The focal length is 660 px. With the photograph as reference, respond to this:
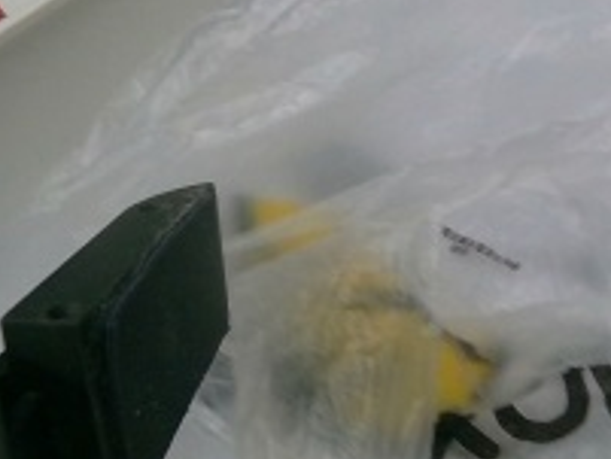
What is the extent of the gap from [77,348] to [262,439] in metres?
0.12

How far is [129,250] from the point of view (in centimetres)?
8.4

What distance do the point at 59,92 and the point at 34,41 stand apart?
2.0 cm

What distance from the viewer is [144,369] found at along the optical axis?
80 millimetres

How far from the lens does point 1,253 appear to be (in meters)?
0.23

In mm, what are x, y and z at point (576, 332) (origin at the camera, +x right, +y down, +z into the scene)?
(71, 28, 167)

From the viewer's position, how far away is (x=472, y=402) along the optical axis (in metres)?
0.16

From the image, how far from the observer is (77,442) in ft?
0.24

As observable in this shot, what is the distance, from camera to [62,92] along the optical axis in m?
0.23

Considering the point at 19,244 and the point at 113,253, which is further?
the point at 19,244

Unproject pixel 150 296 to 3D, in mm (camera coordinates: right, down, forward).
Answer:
(-17, 7, 80)

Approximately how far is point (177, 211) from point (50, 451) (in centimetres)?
3.2

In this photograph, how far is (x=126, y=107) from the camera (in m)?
0.25

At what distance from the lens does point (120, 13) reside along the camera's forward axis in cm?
23.6

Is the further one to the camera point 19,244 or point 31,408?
point 19,244

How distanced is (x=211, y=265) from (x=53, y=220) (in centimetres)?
15.7

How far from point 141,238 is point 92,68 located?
16.8 centimetres

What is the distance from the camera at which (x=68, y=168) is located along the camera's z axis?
0.25m

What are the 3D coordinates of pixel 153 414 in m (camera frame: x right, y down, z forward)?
(-0.017, 0.021, 0.082)
